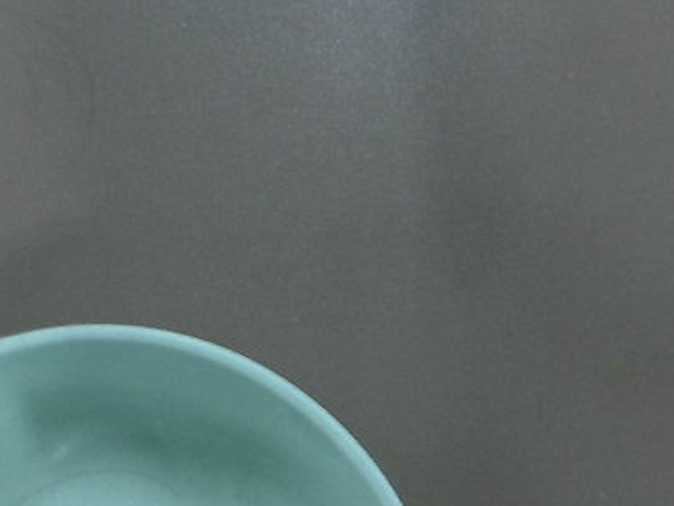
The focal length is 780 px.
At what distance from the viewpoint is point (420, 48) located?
0.212 metres

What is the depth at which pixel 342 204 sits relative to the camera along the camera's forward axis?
0.685ft

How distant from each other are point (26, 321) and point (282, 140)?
0.271 ft

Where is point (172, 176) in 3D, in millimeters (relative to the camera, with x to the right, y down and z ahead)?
(-44, -21, 210)

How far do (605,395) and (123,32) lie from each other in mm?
162

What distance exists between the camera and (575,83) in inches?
8.32

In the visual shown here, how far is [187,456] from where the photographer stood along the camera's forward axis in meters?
0.197

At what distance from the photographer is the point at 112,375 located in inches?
6.78

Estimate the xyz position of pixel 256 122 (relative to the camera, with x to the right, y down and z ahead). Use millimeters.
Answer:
(-22, -35, 211)

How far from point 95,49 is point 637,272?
0.520 feet

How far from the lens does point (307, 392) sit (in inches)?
8.04

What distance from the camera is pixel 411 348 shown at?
0.673 feet

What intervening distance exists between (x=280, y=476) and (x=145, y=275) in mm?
63

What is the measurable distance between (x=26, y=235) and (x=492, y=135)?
128mm

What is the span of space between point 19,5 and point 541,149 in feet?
0.487

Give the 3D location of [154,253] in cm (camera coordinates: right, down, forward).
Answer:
(-4.9, 0.0, 20.8)

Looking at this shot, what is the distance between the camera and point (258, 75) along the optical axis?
0.212 m

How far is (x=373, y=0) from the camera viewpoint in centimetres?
21.4
